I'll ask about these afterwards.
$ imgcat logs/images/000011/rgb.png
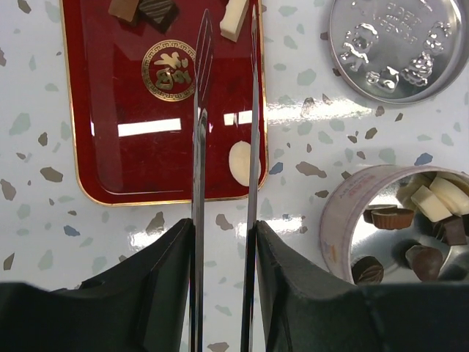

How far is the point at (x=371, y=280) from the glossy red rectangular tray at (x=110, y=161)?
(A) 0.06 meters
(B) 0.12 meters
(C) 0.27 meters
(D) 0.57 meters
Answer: (C) 0.27 meters
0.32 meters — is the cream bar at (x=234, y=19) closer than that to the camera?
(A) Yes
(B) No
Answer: (A) Yes
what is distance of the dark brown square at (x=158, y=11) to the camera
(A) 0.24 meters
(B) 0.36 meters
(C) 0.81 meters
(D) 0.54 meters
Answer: (A) 0.24 meters
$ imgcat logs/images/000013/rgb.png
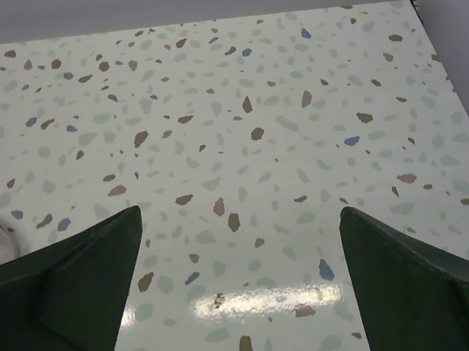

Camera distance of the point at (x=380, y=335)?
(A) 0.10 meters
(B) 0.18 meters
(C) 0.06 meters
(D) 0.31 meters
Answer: (A) 0.10 meters
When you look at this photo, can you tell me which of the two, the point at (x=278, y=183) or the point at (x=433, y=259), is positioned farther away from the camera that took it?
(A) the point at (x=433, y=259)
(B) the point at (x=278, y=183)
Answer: (B) the point at (x=278, y=183)
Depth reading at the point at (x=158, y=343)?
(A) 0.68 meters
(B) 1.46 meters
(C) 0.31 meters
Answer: (C) 0.31 meters
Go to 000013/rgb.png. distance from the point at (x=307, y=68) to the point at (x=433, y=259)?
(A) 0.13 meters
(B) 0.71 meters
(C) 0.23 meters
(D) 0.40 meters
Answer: (D) 0.40 meters
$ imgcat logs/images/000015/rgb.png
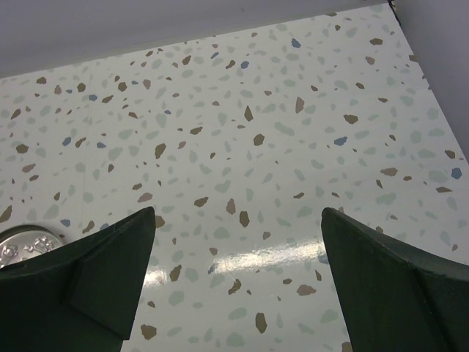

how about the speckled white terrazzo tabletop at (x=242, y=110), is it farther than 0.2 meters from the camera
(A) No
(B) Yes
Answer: (B) Yes
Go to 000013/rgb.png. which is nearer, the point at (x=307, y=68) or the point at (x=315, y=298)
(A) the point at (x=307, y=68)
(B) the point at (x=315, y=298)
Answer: (B) the point at (x=315, y=298)
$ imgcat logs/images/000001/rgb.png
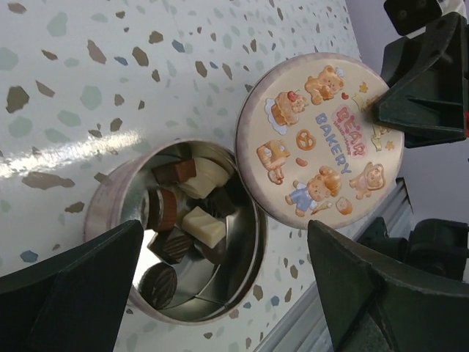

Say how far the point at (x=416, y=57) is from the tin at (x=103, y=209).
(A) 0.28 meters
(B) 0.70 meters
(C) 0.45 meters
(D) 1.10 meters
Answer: (A) 0.28 meters
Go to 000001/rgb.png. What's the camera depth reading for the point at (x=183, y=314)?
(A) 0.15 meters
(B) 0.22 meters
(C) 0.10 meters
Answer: (B) 0.22 meters
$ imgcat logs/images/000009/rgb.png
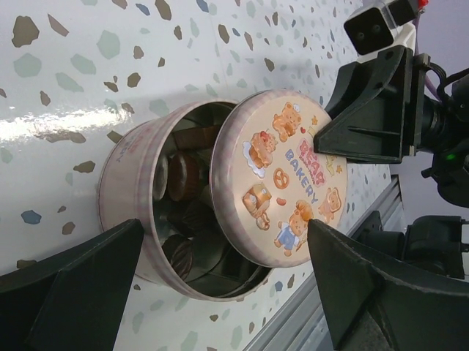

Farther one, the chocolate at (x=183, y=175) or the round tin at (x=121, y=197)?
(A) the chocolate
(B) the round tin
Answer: (A) the chocolate
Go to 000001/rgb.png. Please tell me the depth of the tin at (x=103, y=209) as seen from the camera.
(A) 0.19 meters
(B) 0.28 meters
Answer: (A) 0.19 meters
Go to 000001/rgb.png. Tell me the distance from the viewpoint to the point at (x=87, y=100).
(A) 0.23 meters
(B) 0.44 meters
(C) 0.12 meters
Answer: (A) 0.23 meters
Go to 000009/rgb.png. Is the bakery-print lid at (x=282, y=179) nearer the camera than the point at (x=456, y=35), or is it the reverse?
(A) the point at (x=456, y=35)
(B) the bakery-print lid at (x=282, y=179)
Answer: (B) the bakery-print lid at (x=282, y=179)
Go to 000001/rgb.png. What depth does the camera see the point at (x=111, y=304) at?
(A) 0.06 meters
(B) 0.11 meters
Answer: (B) 0.11 meters
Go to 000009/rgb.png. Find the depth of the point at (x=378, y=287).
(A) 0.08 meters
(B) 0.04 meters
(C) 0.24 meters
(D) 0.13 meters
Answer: (A) 0.08 meters
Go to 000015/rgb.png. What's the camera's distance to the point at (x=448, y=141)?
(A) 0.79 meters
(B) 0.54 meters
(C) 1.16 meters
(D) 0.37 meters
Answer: (D) 0.37 meters
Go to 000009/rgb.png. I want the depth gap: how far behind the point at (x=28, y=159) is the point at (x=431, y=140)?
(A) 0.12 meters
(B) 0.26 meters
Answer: (A) 0.12 meters
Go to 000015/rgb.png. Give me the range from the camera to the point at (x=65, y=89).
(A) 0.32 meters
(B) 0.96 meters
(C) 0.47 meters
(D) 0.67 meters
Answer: (C) 0.47 meters
